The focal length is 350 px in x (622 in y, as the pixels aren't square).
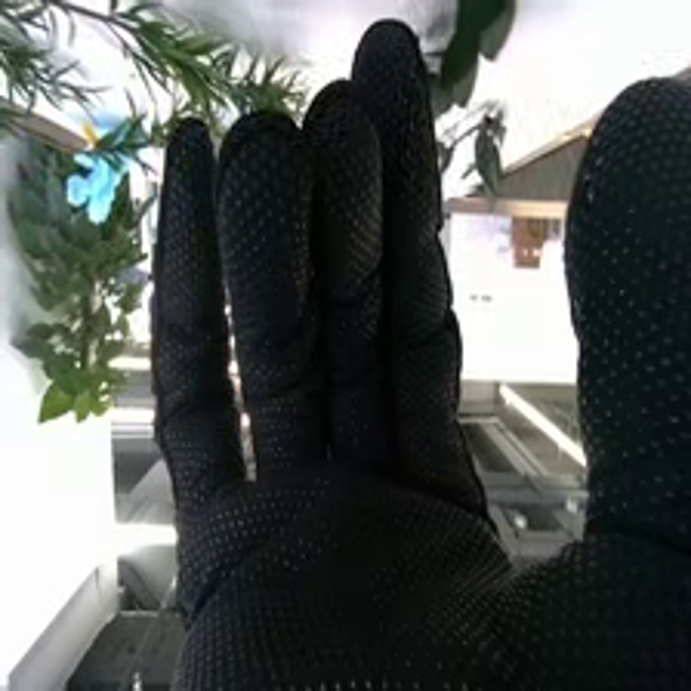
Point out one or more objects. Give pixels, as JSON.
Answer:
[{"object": "blue bloom", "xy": [97, 189]}]

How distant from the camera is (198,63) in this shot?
0.12 m

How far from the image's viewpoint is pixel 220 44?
4.92 inches

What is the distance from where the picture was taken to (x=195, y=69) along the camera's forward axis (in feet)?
0.39

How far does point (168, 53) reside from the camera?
0.368 feet
